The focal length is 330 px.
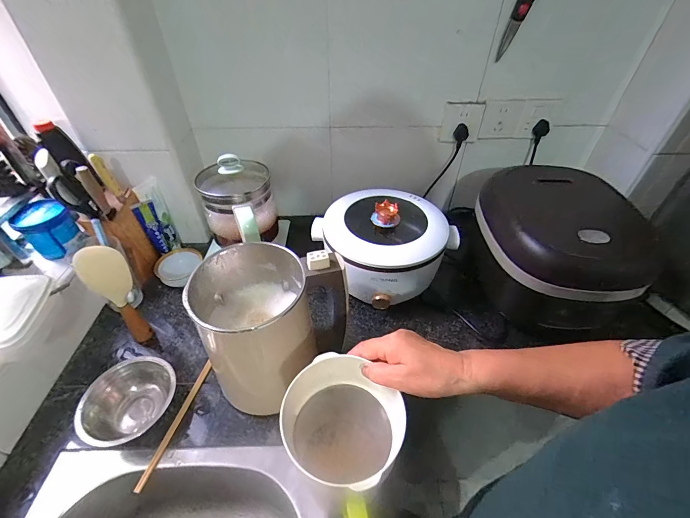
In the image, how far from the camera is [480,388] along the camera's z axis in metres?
0.340

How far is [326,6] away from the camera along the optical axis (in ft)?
2.016

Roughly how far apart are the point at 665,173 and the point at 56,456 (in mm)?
1277

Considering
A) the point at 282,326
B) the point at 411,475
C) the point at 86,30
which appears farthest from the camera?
the point at 411,475

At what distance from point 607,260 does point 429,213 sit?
31.3 centimetres

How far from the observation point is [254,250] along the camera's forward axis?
0.497 metres

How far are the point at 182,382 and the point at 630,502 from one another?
1.964ft

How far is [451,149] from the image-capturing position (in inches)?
31.65

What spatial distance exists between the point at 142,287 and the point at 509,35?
95.4cm

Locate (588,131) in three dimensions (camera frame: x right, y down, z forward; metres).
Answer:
(0.606, -0.315, 0.815)

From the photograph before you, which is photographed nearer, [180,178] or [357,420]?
[357,420]

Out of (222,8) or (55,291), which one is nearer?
(55,291)

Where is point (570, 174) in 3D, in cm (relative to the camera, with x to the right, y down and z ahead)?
(45.6, -17.0, 66.3)

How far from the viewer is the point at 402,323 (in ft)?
2.204

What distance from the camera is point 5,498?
46.3cm

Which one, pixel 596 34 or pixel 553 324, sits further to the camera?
pixel 596 34

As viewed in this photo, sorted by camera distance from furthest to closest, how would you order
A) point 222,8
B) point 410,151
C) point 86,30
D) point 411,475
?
1. point 411,475
2. point 410,151
3. point 222,8
4. point 86,30

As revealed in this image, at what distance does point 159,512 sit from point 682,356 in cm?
73.7

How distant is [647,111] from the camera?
77.2 centimetres

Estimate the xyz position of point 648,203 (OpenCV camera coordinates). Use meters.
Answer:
(0.736, -0.134, 0.796)

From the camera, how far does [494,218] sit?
0.606m

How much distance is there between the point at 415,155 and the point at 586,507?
742 mm

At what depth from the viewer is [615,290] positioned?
52.6 cm
